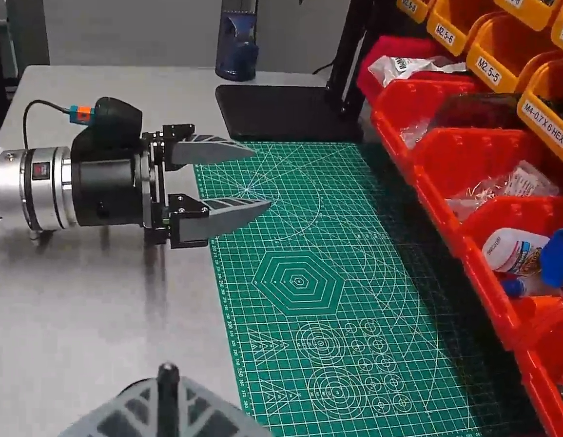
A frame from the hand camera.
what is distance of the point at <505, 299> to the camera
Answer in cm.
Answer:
36.0 cm from the camera.
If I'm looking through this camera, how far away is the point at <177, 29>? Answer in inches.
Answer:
The point at <177, 29> sits about 89.1 in away.
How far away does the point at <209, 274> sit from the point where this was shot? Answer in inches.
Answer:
I'd say 18.7 in.
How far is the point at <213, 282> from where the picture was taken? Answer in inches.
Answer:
It's roughly 18.5 in from the lens.
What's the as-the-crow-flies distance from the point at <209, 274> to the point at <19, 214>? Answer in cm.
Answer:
Approximately 19.4 cm.
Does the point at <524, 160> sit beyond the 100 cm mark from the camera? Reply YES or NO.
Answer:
NO
